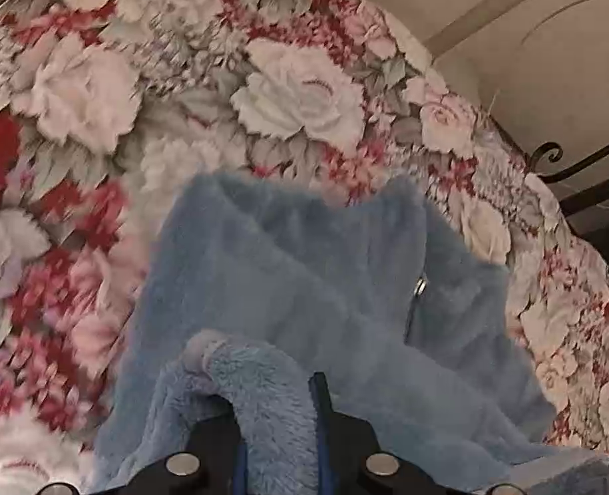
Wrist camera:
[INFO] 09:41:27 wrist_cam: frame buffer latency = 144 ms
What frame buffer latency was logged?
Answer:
The logged frame buffer latency was 144 ms.
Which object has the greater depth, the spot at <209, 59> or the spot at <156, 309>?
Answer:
spot at <209, 59>
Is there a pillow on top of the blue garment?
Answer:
No, there isn't.
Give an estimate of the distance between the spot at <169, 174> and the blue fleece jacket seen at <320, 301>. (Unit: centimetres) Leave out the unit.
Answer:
11.0
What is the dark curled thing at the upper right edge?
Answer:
It looks like part of a black metal frame with a scroll-shaped end.
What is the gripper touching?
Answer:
Fuzzy blue fabric.
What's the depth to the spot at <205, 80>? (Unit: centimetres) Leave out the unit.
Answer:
24.9
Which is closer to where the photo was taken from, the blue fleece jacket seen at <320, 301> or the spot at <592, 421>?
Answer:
blue fleece jacket seen at <320, 301>
